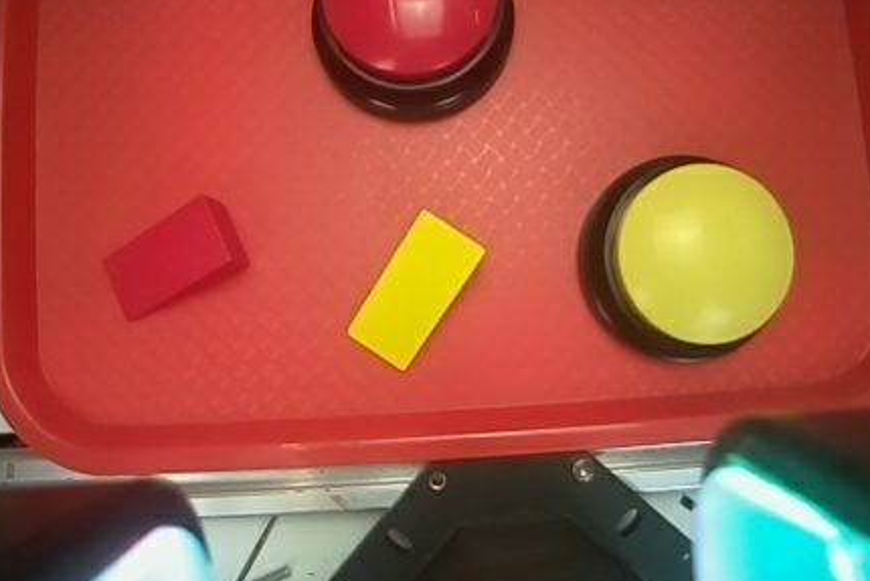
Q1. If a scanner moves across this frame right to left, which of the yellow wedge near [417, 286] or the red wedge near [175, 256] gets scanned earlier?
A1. The yellow wedge.

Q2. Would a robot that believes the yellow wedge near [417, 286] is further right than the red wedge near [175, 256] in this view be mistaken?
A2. No.

